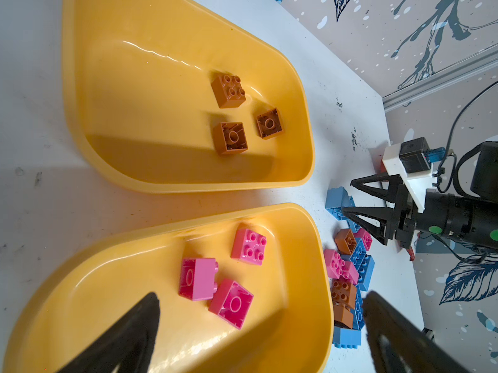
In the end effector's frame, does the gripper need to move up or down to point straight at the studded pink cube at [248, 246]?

down

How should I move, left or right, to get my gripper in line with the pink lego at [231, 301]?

left

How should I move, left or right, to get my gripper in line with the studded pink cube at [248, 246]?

left

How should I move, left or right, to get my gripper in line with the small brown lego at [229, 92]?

left

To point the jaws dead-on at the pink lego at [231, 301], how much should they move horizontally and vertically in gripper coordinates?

2.8 cm to the left; 10.0 cm down

